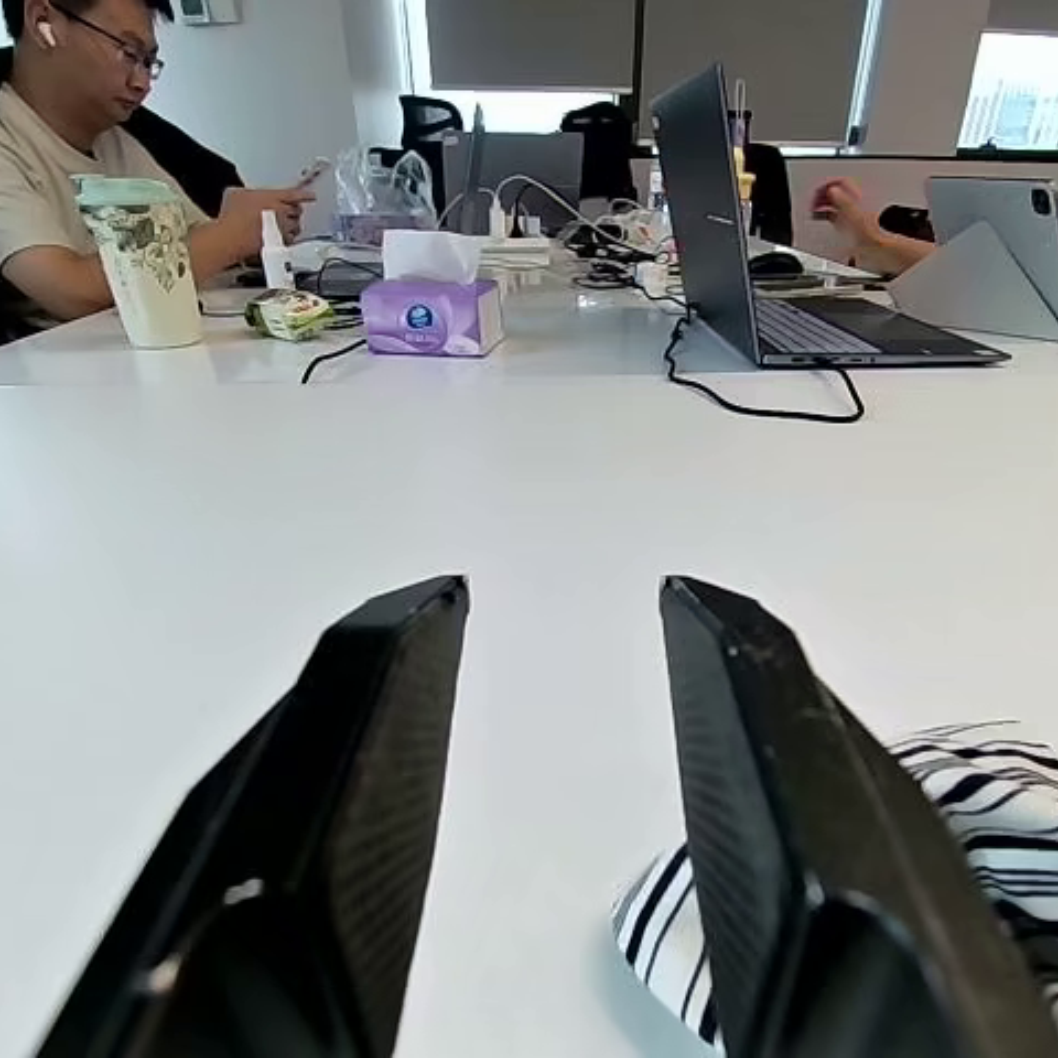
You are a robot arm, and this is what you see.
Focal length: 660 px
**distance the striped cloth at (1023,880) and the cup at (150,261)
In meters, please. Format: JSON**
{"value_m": 0.79}

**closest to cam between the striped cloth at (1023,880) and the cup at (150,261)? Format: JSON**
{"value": "striped cloth"}

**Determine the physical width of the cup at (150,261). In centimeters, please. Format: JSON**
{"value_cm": 8}

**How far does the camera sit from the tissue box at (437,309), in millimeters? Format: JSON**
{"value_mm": 655}

